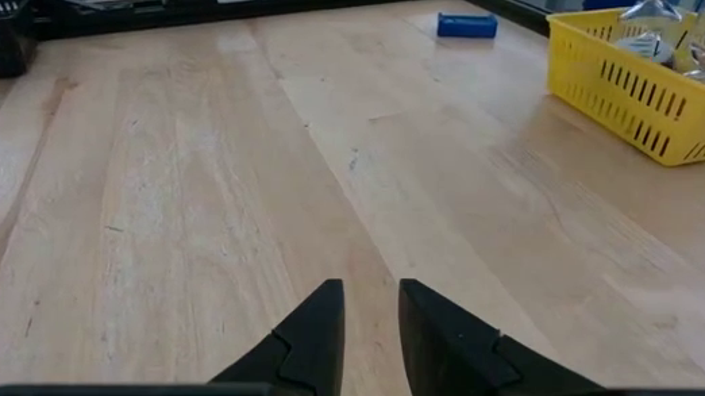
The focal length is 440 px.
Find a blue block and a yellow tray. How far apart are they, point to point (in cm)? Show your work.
Blue block: pixel (467, 26), depth ≈ 46.6 cm
Yellow tray: pixel (650, 89), depth ≈ 26.6 cm
Offset in the image plane ≈ 13.6 cm
Depth offset = 46.6 − 26.6 = 20.0 cm
Distance = √(offset in the image plane² + depth offset²) = √(13.6² + 20.0²) = 24.2 cm
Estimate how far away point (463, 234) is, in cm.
23.4
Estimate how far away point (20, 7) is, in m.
0.410
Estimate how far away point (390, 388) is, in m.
0.168
